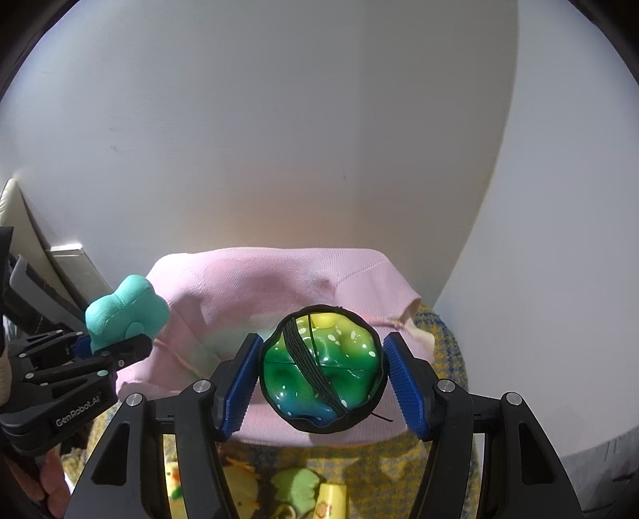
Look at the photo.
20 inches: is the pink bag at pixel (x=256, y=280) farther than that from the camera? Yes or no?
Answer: No.
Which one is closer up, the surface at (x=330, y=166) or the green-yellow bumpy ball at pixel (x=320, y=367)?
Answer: The green-yellow bumpy ball at pixel (x=320, y=367).
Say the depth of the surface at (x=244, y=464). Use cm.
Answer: 23.1 centimeters.
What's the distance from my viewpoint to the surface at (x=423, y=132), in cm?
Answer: 23.6 centimeters.
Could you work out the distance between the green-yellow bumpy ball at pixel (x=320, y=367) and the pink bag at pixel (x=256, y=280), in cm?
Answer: 20.6 centimeters.
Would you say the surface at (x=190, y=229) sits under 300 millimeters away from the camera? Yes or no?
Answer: No.
